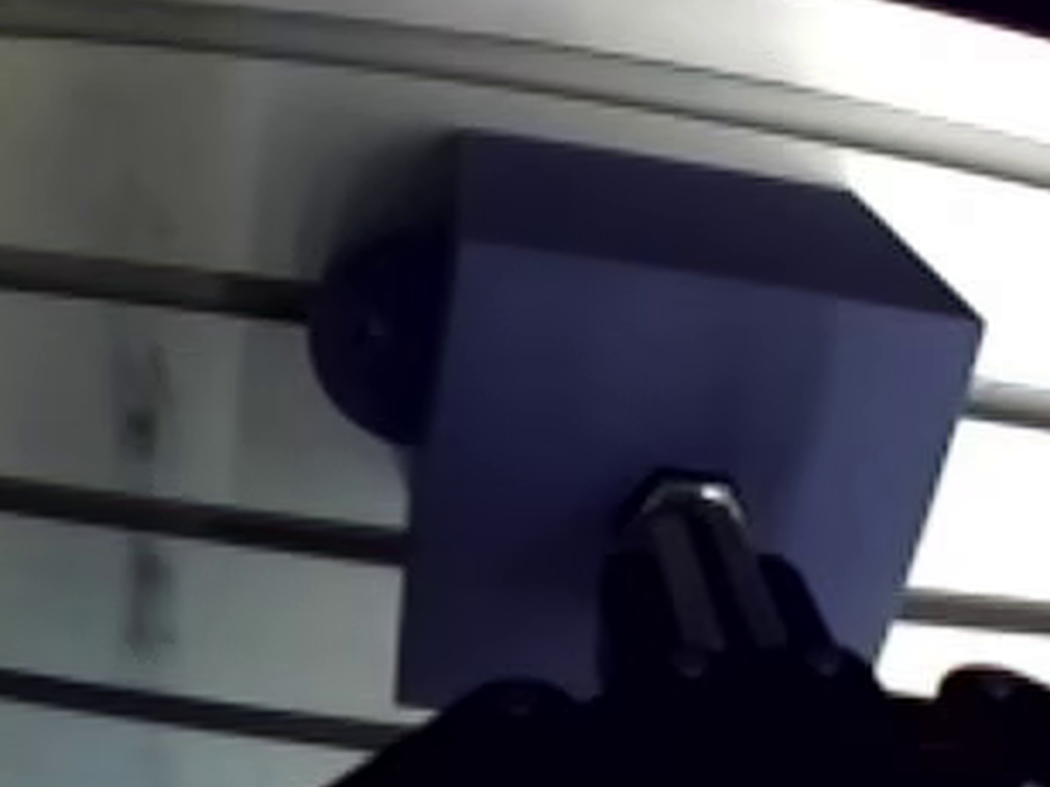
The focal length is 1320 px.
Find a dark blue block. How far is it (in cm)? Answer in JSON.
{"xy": [706, 326], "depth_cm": 17.3}
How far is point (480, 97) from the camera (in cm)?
22.8
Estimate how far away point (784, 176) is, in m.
0.234
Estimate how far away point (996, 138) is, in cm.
23.5
